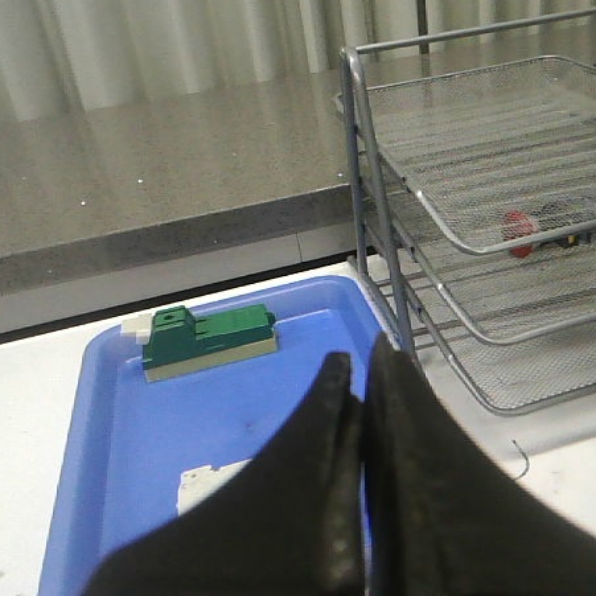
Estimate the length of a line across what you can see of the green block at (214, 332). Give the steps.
Physical size ~ 11.6 cm
Endpoints: (145, 348), (274, 319)
Size in pixels = sqrt((274 - 145)**2 + (348 - 319)**2) = 132 px
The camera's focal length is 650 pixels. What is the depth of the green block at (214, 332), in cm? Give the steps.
Depth = focal length * physical size / size in pixels = 650 * 11.6 / 132 = 57.1 cm
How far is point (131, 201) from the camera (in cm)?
74.8
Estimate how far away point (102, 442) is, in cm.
51.3
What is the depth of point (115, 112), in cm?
117.2
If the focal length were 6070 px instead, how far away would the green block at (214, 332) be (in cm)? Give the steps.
Depth = focal length * physical size / size in pixels = 6070 * 11.6 / 132 = 533.4 cm
